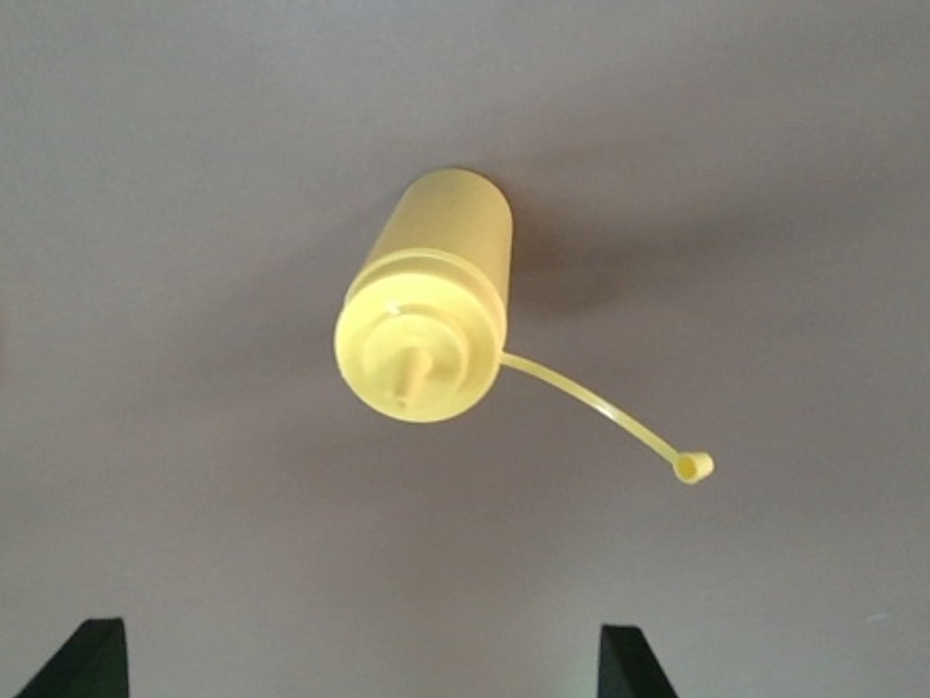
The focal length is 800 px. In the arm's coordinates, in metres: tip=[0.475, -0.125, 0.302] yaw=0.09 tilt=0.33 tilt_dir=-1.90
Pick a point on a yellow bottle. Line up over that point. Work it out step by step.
Yellow bottle: at (421, 330)
Going straight down, the gripper lands at: (440, 365)
Gap right in the image: about -0.007 m
Gap up in the image: about 0.014 m
Image right, in the arm's axes = (cos(yaw), sin(yaw)) = (cos(0.09), sin(0.09)) = (0.996, 0.090)
Image up, in the arm's axes = (-sin(yaw), cos(yaw)) = (-0.090, 0.996)
Move = gap right * image right + gap up * image up = -0.007 * (0.996, 0.090) + 0.014 * (-0.090, 0.996) = (-0.008, 0.013) m
Target = tip + move = (0.475, -0.125) + (-0.008, 0.013) = (0.467, -0.112) m
Distance to move = sqrt((-0.008)^2 + 0.013^2) = 0.015 m
Lined up already (within 0.02 m)? 0.015 < 0.02, so yes
